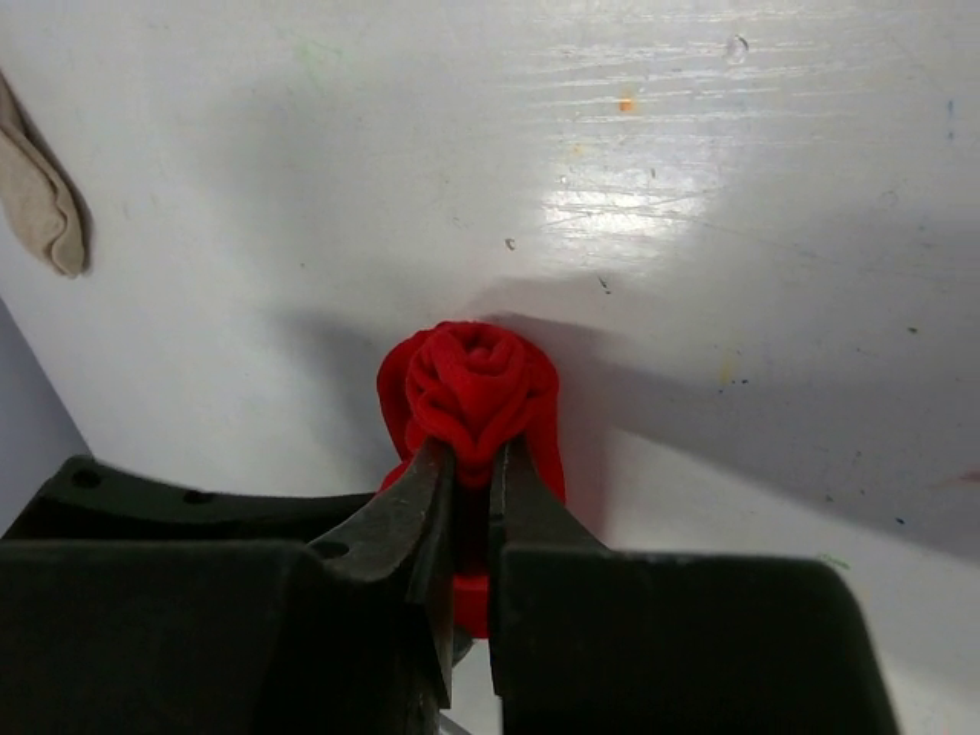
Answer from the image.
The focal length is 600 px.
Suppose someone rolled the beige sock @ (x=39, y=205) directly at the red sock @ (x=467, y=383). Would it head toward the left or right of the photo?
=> Right.
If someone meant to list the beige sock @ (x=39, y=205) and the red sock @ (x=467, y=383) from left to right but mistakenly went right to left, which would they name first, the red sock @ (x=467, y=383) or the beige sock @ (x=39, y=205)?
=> The red sock.
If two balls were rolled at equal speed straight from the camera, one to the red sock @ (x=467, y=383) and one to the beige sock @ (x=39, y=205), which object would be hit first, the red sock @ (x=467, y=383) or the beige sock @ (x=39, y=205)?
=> The red sock.
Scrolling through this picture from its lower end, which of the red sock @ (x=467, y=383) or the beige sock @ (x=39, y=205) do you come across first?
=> The red sock.
